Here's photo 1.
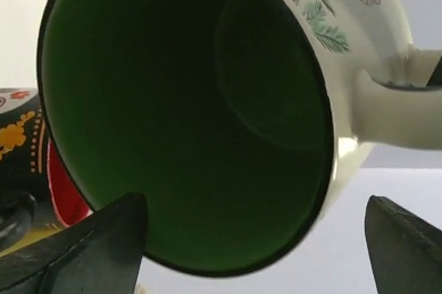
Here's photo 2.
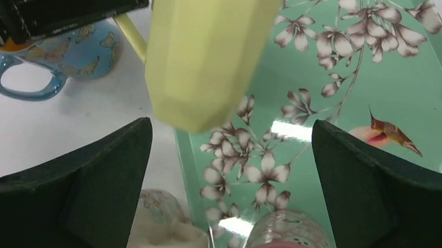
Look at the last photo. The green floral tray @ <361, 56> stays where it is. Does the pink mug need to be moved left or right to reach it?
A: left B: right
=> B
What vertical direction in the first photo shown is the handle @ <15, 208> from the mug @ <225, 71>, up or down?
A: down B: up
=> A
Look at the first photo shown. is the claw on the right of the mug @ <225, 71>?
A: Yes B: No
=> A
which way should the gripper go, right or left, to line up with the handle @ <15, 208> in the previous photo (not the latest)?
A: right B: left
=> B
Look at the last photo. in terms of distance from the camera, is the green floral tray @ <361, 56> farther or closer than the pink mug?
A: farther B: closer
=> A
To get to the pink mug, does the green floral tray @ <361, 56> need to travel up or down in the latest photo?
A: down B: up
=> A
